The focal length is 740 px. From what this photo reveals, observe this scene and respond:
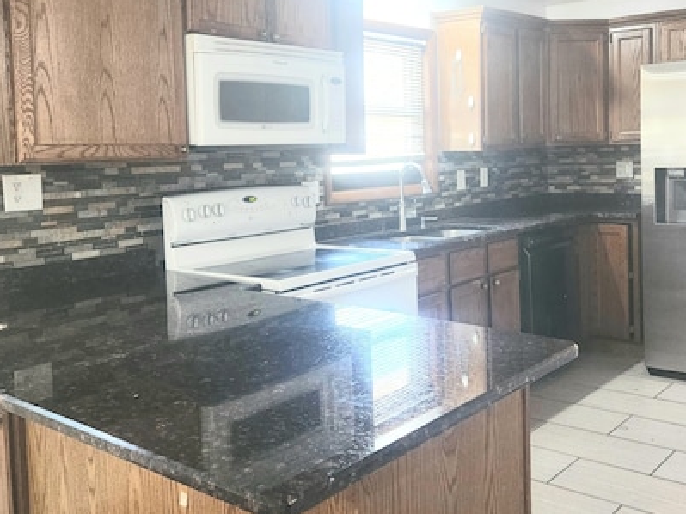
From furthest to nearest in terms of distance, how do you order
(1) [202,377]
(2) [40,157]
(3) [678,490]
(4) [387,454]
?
(3) [678,490], (2) [40,157], (1) [202,377], (4) [387,454]

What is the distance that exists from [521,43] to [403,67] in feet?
2.86

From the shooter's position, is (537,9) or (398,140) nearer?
(398,140)

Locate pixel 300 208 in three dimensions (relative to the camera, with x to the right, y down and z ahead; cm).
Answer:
(-19, -22, 334)

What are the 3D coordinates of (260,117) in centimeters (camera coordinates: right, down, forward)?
(-32, -54, 288)

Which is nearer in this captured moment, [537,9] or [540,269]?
[540,269]

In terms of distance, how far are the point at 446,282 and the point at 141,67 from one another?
168cm

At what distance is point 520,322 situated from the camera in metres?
4.04

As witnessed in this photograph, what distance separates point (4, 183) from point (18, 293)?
1.19 feet

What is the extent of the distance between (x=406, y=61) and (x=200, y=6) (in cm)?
171

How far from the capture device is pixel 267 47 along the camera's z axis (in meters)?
2.88

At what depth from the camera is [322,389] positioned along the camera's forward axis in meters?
1.41

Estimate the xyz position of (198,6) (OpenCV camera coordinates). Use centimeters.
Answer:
(-53, -92, 270)

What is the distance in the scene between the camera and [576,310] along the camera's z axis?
4.55 metres

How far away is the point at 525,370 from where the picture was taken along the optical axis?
56.9 inches

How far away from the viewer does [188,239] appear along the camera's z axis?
2.90 m

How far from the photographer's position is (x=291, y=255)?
3.23m

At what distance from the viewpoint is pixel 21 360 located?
1717 mm

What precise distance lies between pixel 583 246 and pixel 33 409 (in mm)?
3801

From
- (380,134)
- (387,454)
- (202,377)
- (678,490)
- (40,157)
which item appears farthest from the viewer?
(380,134)

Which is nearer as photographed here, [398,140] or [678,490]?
[678,490]

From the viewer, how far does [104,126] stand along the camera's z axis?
8.18ft

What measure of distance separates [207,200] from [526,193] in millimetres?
2807
